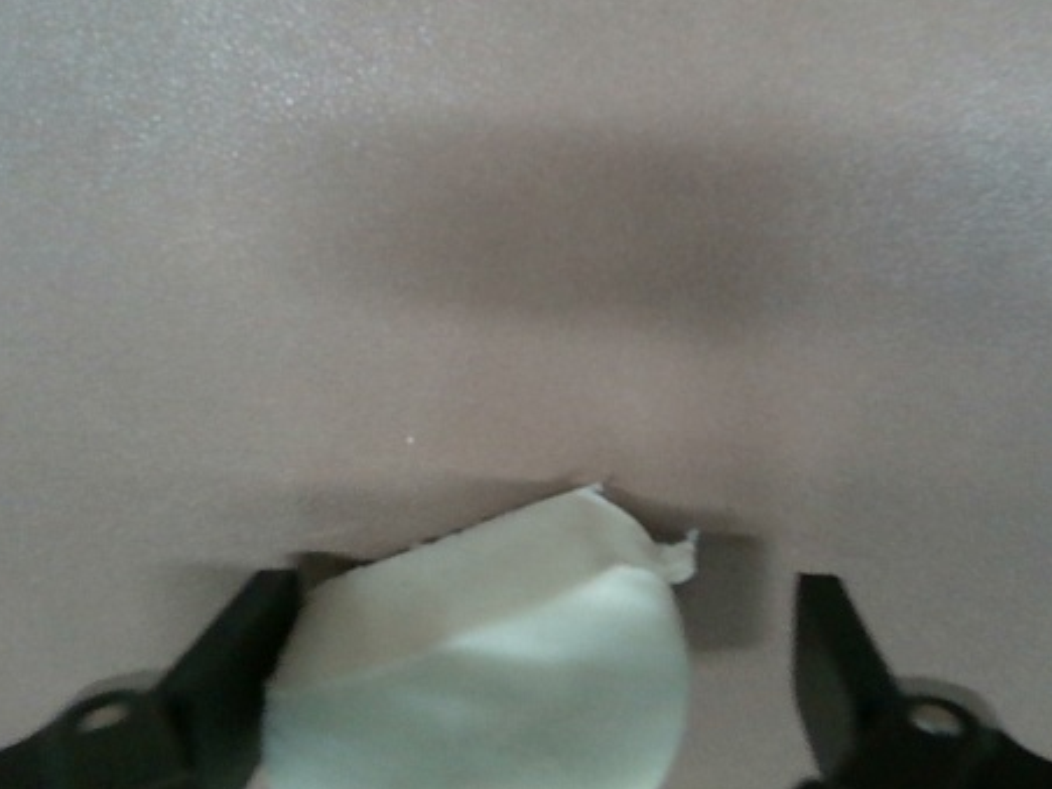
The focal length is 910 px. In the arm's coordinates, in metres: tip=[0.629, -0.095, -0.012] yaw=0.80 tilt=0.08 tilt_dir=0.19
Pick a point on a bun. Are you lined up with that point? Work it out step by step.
Bun: pixel (480, 713)
Where the gripper would land: (546, 632)
Error right in the picture ≈ -0.009 m
Error up in the picture ≈ 0.011 m (as if seen from straight overhead; perspective puts the point's pixel below the landing spot)
Picture right, in the arm's axes = (cos(yaw), sin(yaw)) = (cos(0.80), sin(0.80)) = (0.697, 0.717)
Picture up, in the arm's axes = (-sin(yaw), cos(yaw)) = (-0.717, 0.697)
Move = error right × picture right + error up × picture up = -0.009 × (0.697, 0.717) + 0.011 × (-0.717, 0.697) = (-0.014, 0.001) m
Goal = tip + move = (0.629, -0.095) + (-0.014, 0.001) = (0.615, -0.094) m
Distance to move = √((-0.014)² + 0.001²) = 0.014 m
Lined up (within 0.02 m)? 0.014 < 0.02, so yes
